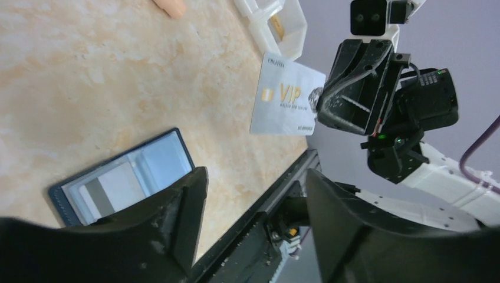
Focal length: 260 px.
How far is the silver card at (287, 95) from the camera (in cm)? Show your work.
True size ≈ 5.3 cm
Edges: (279, 134), (295, 62)
Apparent size = √((295 - 279)² + (134 - 62)²) = 74 px
Distance from the camera = focal length · true size / apparent size = 260 · 5.3 / 74 = 18.6 cm
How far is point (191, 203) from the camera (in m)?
0.110
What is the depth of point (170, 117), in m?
0.327
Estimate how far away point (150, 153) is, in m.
0.283
